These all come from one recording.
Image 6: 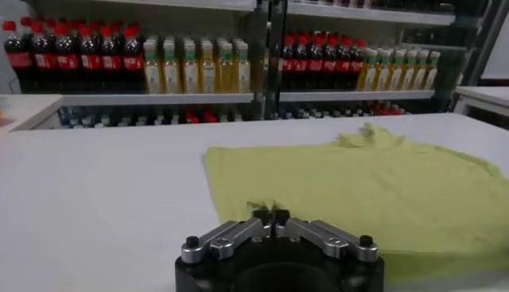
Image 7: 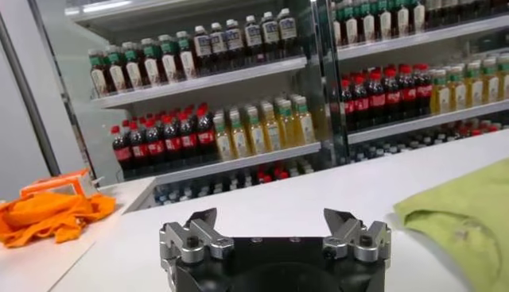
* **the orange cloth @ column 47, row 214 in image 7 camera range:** 60 cm
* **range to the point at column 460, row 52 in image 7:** 147 cm
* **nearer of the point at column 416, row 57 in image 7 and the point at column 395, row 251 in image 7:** the point at column 395, row 251 in image 7
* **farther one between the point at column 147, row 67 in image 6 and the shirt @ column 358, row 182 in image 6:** the point at column 147, row 67 in image 6
